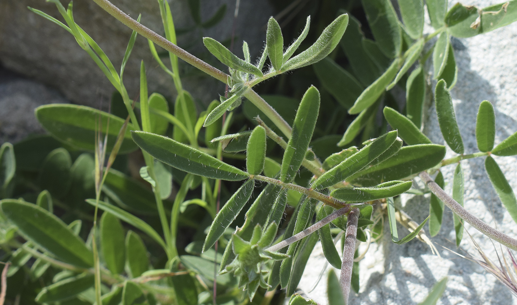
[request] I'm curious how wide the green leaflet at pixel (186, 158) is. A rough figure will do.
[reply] 5 millimetres
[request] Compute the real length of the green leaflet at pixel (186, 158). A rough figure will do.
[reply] 25 millimetres
